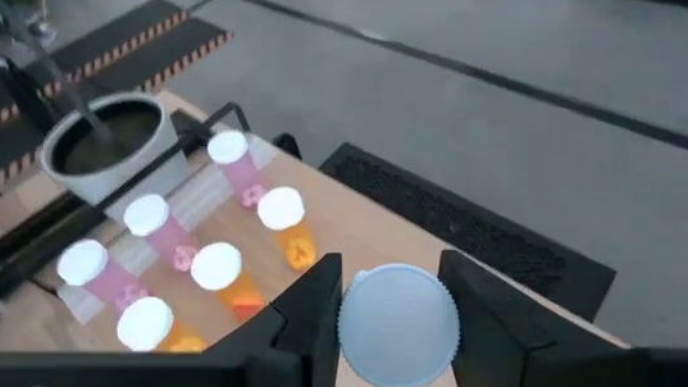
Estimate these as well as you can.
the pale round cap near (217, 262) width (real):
2.7 cm
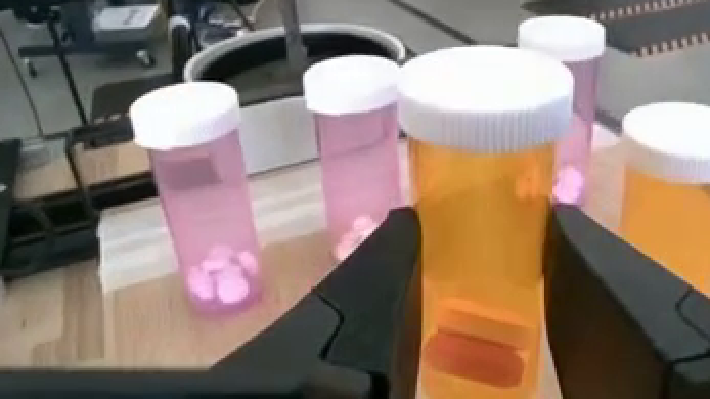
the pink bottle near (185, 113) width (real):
2.2 cm
